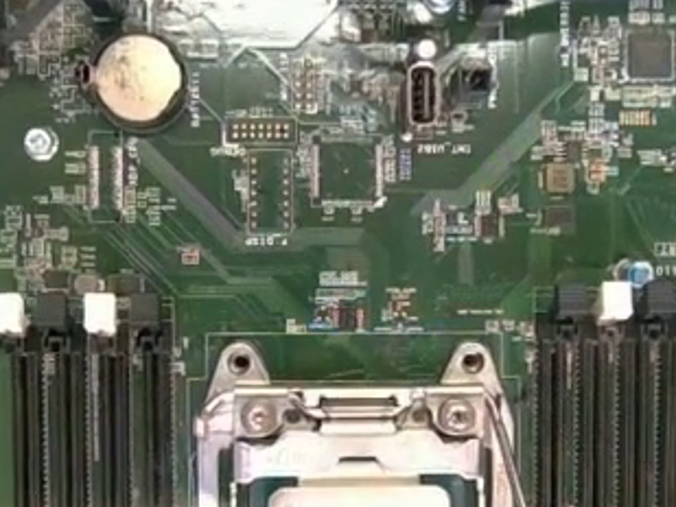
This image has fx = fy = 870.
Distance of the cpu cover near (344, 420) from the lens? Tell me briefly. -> The depth of the cpu cover near (344, 420) is 8 inches.
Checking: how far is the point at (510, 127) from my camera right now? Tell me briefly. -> The depth at the point at (510, 127) is 8 inches.
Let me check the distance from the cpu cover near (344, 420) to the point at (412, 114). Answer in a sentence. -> The distance of the cpu cover near (344, 420) from the point at (412, 114) is about 3 inches.
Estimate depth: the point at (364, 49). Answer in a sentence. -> The point at (364, 49) appears at a camera distance of 8 inches.
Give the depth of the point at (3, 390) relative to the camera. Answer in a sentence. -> From the lens, the point at (3, 390) is about 8 inches away.
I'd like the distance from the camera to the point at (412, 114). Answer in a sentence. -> In this image, the depth of the point at (412, 114) is roughly 8 inches.
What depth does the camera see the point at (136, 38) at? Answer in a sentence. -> Relative to the camera, the point at (136, 38) sits at a depth of 8 inches.
